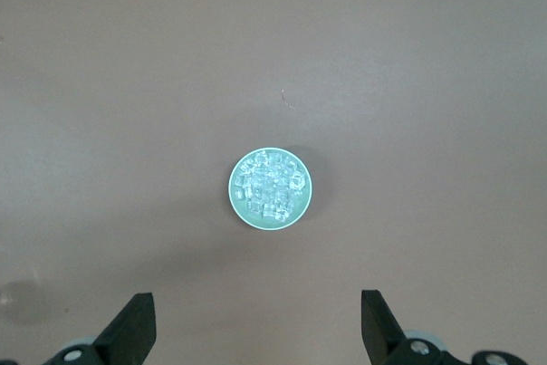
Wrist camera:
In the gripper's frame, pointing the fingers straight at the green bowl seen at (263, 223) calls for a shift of 0.02 m to the left and 0.08 m down.
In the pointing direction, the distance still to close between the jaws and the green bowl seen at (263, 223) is 0.41 m.
